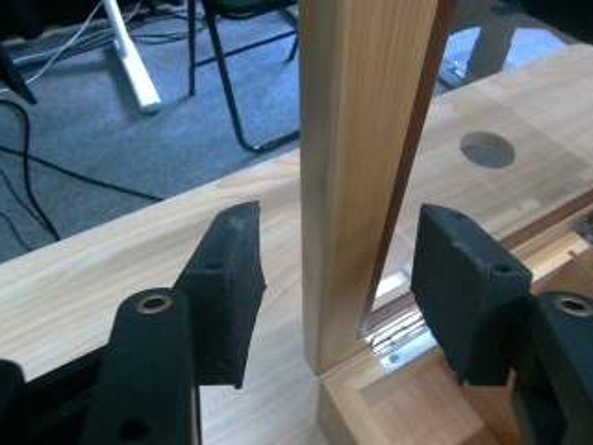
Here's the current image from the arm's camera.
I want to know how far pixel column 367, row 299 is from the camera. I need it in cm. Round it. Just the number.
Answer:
16
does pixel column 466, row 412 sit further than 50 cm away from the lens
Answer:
No
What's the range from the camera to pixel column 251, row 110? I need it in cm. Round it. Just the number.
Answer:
137
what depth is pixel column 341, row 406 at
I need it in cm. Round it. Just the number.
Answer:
17
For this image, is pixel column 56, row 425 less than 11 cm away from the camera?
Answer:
Yes
